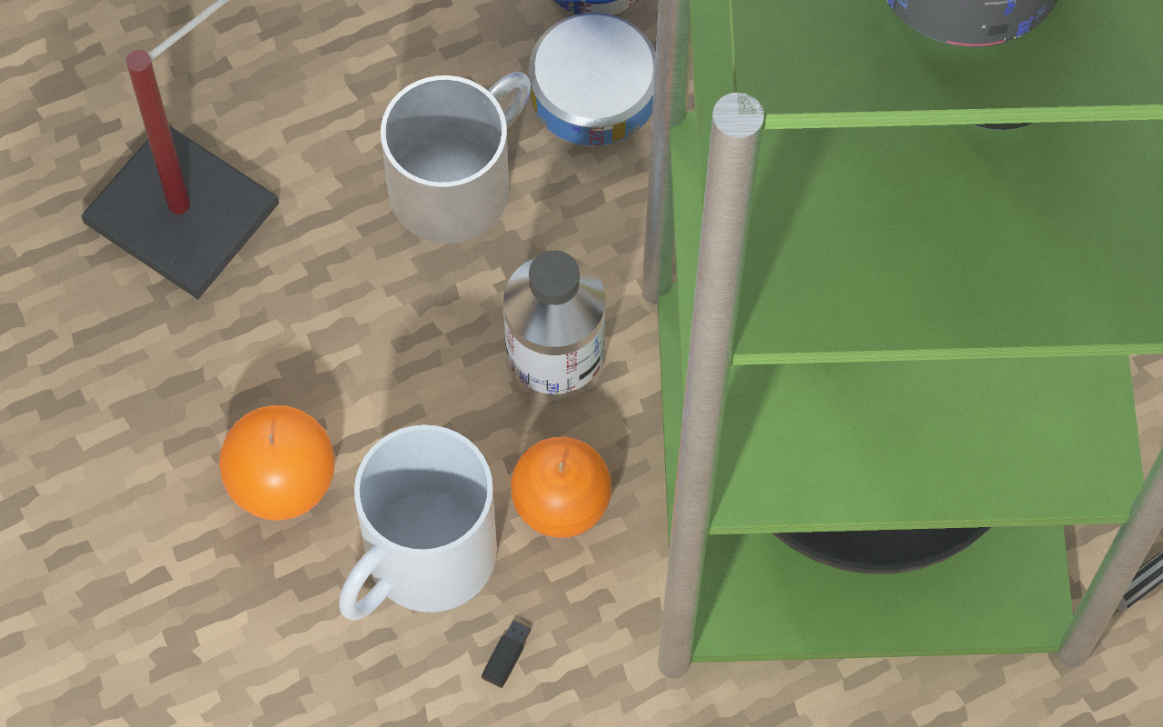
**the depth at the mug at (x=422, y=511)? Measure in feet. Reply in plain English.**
Estimated at 5.6 feet.

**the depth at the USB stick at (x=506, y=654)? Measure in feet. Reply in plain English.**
Estimated at 5.5 feet.

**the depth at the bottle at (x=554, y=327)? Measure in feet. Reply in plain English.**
Estimated at 5.5 feet.

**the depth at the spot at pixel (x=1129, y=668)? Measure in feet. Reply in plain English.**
Estimated at 5.5 feet.

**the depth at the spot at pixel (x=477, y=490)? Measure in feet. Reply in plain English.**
Estimated at 5.5 feet.

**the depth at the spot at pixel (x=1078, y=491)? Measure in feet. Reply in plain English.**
Estimated at 4.8 feet.

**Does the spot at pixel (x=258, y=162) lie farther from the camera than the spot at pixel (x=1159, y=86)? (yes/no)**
yes

